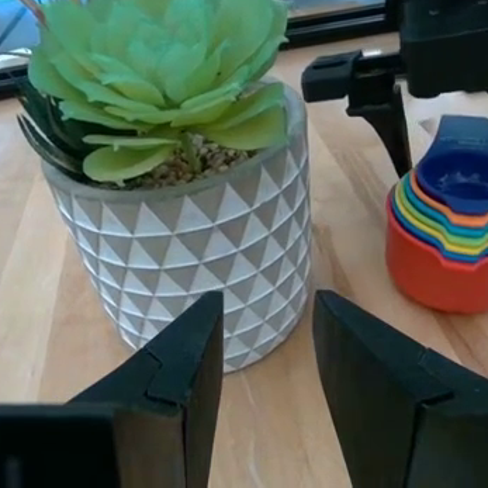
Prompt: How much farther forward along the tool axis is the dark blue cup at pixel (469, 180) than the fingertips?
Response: 0.140 meters.

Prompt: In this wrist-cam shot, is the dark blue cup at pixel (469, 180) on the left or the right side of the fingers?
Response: Right.

